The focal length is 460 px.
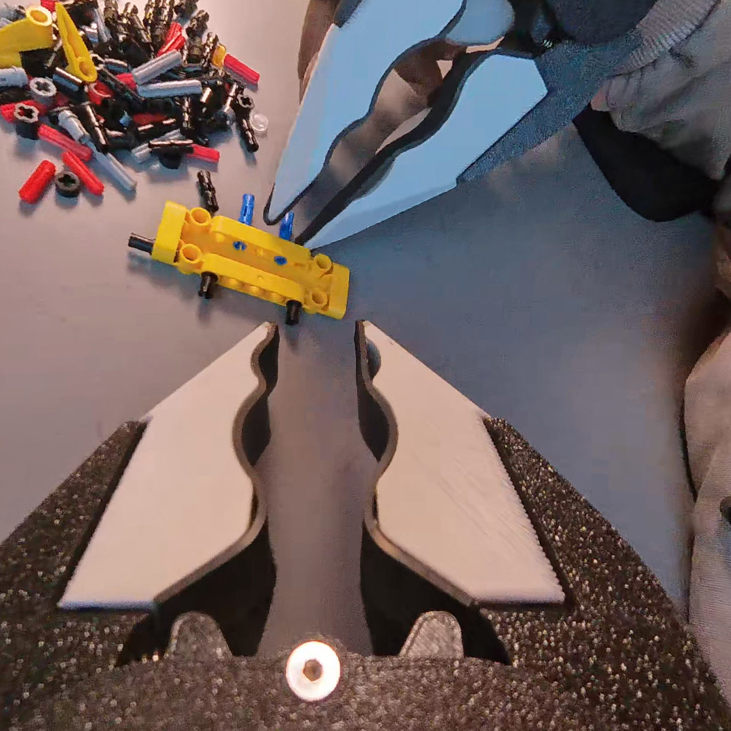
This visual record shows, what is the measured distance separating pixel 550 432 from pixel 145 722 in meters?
0.213

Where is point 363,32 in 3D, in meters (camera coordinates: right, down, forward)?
(-0.002, -0.103, 0.148)

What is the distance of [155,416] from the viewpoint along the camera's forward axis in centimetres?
9.3

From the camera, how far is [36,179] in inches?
5.51

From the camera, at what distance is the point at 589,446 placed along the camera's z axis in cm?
23.9

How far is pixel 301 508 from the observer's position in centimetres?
15.4

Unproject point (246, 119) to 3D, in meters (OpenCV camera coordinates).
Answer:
(-0.051, -0.102, 0.192)

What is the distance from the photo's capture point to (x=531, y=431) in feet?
0.729

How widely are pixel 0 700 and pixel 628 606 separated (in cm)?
7.9

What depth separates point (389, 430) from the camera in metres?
0.099

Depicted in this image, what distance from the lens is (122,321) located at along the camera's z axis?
5.67 inches

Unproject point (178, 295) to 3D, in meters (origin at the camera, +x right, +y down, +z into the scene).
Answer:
(-0.066, -0.024, 0.156)

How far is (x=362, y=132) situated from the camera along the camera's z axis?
23.2 cm

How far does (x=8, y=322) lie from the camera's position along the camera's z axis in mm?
127
